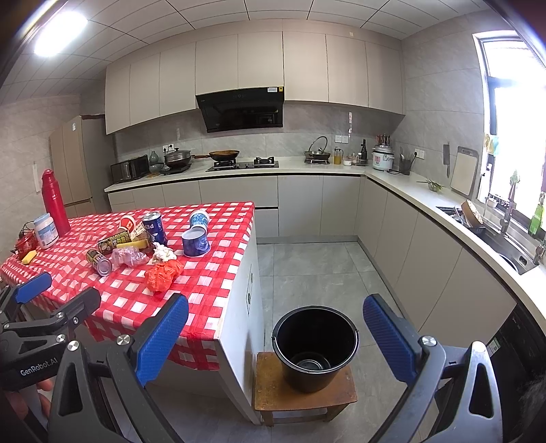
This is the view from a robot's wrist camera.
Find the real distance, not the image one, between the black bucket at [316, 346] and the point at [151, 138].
113.9 in
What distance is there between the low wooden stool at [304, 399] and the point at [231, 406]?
22.3 in
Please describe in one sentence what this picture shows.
A kitchen with pale cabinets and a table covered in a red and white checked cloth holding cans and other items, seen between two blue-padded gripper arms, with a black bucket on a wooden stool in the foreground.
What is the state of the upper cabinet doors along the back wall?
Closed
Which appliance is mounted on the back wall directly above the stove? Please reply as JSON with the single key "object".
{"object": "range hood"}
